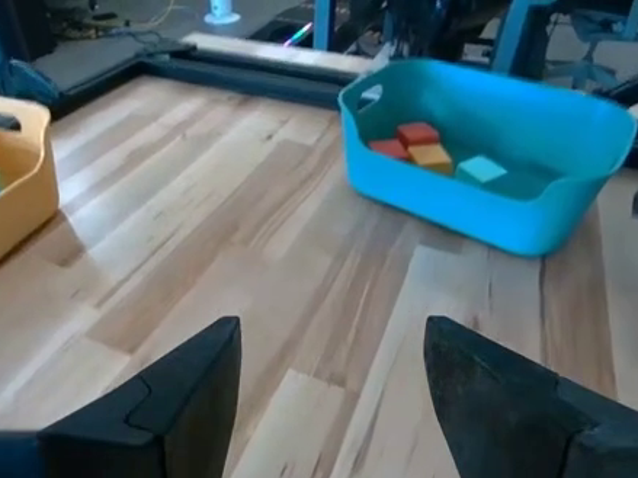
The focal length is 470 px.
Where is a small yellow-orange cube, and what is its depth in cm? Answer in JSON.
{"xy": [429, 154], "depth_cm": 40.3}
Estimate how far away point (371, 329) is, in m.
0.30
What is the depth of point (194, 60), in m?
0.64
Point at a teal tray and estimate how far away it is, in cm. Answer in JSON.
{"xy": [555, 132], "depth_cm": 40.4}
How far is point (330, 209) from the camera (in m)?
0.40
